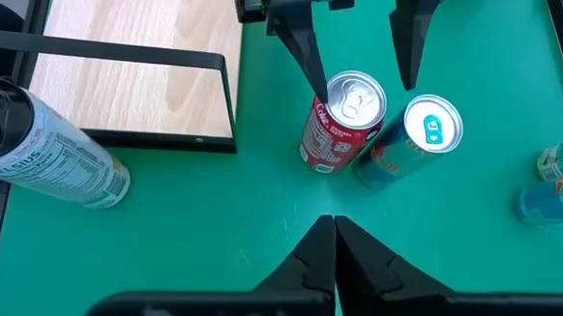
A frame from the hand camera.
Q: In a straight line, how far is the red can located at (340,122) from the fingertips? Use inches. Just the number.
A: 6.4
